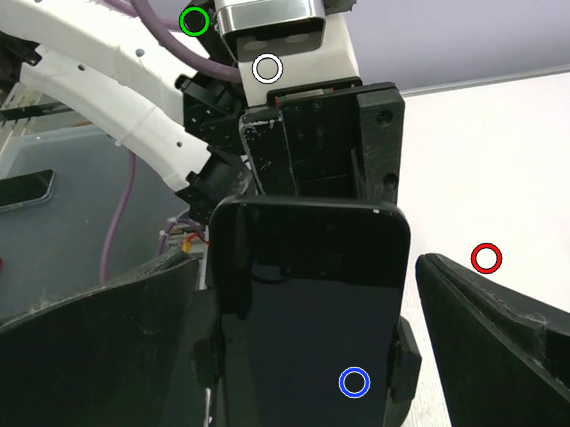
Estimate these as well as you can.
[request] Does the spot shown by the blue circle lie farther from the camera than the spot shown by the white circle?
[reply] no
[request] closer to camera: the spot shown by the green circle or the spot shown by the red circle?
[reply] the spot shown by the green circle
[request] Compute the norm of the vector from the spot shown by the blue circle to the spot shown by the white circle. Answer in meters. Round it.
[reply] 0.14 m
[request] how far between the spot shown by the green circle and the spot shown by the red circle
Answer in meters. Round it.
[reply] 0.44 m
